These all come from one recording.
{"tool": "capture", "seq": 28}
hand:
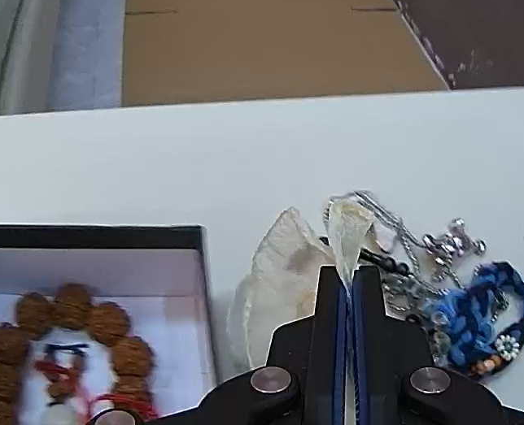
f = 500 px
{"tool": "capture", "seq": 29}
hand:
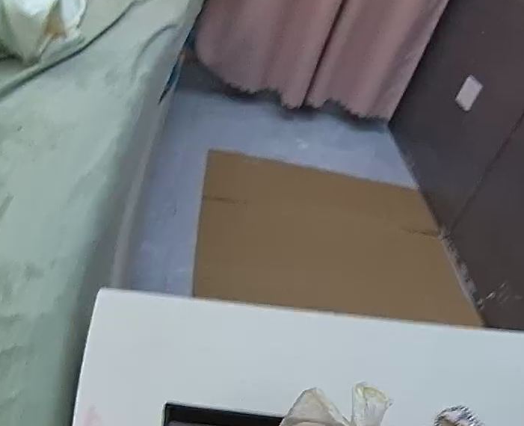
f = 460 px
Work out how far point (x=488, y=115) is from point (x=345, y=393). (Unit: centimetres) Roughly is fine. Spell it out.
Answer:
One hundred nine centimetres
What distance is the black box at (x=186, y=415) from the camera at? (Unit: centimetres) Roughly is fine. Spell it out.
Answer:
Seventeen centimetres
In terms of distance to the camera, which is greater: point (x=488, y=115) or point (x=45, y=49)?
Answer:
Point (x=488, y=115)
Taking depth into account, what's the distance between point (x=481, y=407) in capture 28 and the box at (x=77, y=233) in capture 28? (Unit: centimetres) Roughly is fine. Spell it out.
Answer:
Fifteen centimetres
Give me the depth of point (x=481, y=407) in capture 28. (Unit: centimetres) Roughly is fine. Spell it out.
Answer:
Seven centimetres
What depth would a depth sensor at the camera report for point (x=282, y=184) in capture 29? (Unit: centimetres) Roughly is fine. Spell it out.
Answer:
One hundred twenty-five centimetres
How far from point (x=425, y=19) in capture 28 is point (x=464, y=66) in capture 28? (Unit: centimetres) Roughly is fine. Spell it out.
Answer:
Eighteen centimetres
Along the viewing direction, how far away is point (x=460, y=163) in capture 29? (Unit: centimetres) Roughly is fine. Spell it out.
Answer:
One hundred twenty-one centimetres
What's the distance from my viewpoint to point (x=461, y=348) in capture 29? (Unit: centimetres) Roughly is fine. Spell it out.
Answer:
Thirty-one centimetres
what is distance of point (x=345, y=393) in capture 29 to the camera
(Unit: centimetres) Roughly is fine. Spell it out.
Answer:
Twenty-six centimetres
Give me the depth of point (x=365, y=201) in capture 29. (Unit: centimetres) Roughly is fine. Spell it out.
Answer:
One hundred twenty-eight centimetres
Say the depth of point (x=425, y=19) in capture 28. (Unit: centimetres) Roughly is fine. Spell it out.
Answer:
One hundred four centimetres
